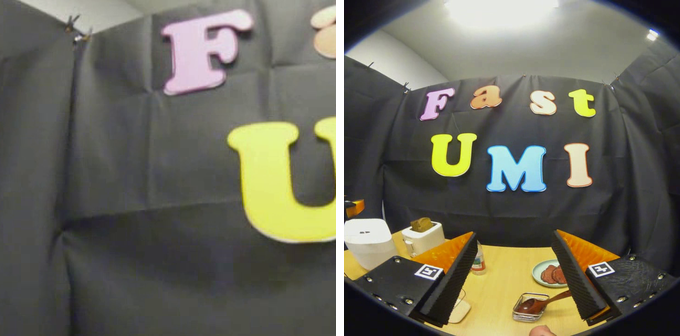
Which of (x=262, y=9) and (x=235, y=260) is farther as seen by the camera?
(x=262, y=9)

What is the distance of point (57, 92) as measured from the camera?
98.6 centimetres

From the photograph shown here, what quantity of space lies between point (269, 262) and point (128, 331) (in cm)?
37.0

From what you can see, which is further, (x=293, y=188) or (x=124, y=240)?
(x=124, y=240)

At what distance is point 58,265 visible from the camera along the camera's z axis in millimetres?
833

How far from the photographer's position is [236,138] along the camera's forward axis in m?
0.77

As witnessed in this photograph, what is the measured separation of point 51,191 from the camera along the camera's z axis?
0.89m

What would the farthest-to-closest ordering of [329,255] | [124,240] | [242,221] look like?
[124,240] → [242,221] → [329,255]

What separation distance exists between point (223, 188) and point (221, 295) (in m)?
0.26

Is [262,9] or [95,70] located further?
[95,70]

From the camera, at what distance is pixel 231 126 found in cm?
79.5

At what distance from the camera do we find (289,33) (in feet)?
2.69

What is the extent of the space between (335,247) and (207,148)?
37.2 cm

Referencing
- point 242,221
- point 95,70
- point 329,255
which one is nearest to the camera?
point 329,255

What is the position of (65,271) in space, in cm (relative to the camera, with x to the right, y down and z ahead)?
(-27.0, 28.9, 84.7)

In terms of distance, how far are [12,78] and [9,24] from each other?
0.21 m

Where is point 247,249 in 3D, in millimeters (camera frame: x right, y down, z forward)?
(161, 185, 685)

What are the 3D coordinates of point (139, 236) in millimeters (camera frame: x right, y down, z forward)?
(-66, 179, 794)

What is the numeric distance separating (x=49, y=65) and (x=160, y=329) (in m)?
0.88

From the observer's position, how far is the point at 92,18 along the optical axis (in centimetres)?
130.5

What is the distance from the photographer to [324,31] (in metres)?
0.79

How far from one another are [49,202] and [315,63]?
760 mm

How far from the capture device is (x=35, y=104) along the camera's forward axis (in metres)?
0.91
